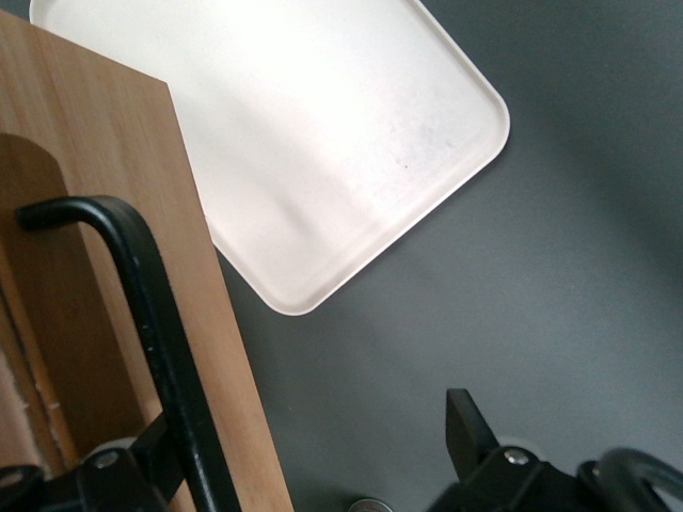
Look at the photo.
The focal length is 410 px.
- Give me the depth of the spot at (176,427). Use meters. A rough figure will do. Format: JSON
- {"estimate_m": 0.11}
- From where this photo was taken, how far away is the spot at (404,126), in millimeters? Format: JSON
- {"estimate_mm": 345}
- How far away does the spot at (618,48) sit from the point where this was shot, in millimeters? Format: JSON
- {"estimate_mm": 308}
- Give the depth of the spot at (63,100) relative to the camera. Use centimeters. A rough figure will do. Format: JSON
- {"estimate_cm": 14}
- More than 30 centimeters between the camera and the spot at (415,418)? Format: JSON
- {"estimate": true}
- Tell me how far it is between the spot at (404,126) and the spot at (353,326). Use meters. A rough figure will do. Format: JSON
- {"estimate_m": 0.19}
